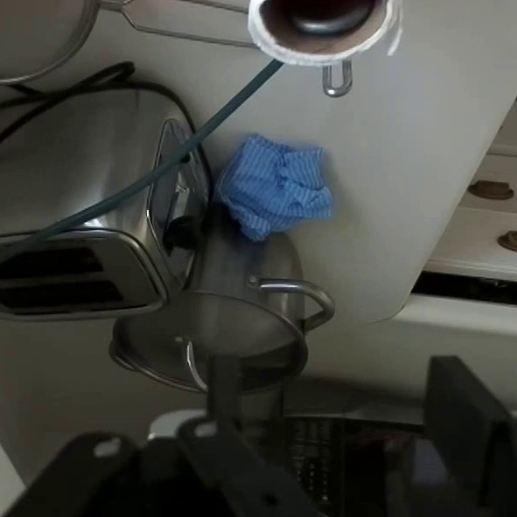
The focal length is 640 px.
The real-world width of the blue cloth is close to 112 mm.
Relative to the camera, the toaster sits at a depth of 586 mm.
